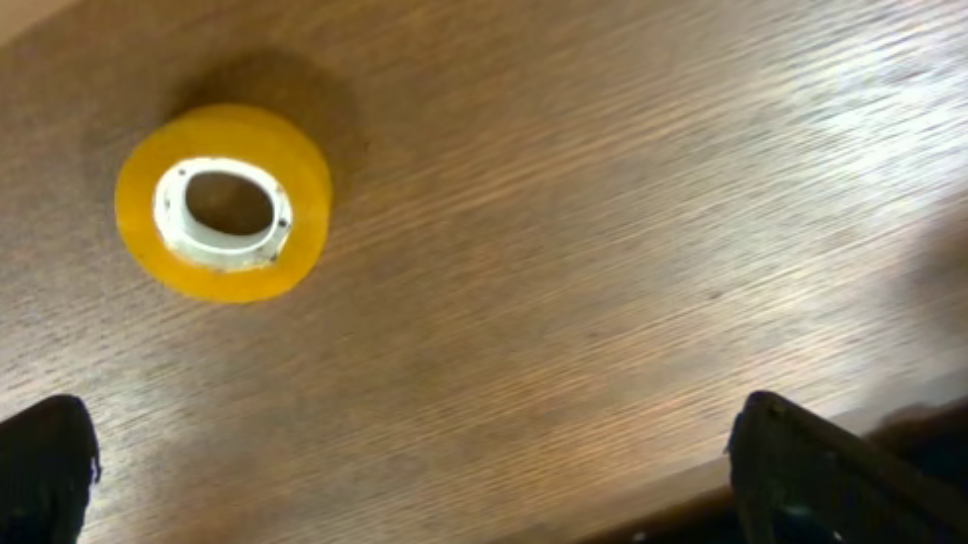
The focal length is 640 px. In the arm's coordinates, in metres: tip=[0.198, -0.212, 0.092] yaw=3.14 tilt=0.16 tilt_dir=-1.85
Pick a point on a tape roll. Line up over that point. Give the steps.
Tape roll: at (230, 139)
Spot straight below the gripper: (400, 208)
Gap right in the image ≈ -0.045 m
Gap up in the image ≈ 0.025 m
Image right, in the arm's axes = (cos(yaw), sin(yaw)) = (cos(3.14), sin(3.14)) = (-1.000, 0.002)
Image up, in the arm's axes = (-sin(yaw), cos(yaw)) = (-0.002, -1.000)
Move = gap right × image right + gap up × image up = -0.045 × (-1.000, 0.002) + 0.025 × (-0.002, -1.000) = (0.045, -0.025) m
Goal = tip + move = (0.198, -0.212) + (0.045, -0.025) = (0.243, -0.237) m
Length of the move = √(0.045² + (-0.025)²) = 0.051 m
Lined up already (within 0.02 m)? 0.051 ≥ 0.02, so no
